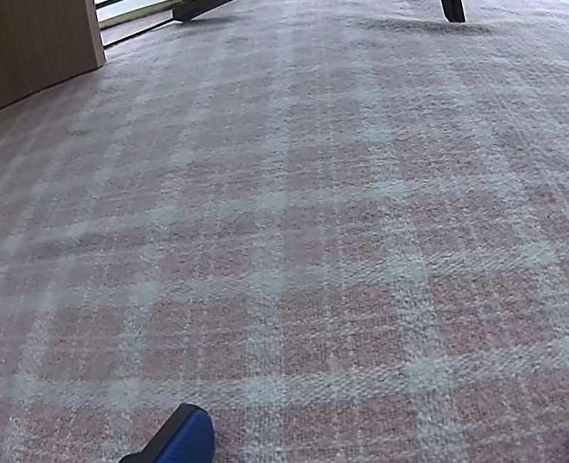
Looking at this photo, what's the depth of the spot at (560, 212)?
Answer: approximately 140 mm
The spot at (106, 441) — depth?
Answer: approximately 113 mm
How much distance separates the camera from the spot at (379, 365)?
Answer: approximately 114 mm
Could you check if the spot at (100, 433) is closer to the camera than 50 mm?
Answer: no
does the spot at (181, 339) exceed 59 mm in distance from the camera
Answer: yes
Given 300 mm, is the spot at (150, 243) nearer the camera than that?
Answer: yes
So how far away from us is the spot at (377, 287) in this picture?
Answer: approximately 133 mm
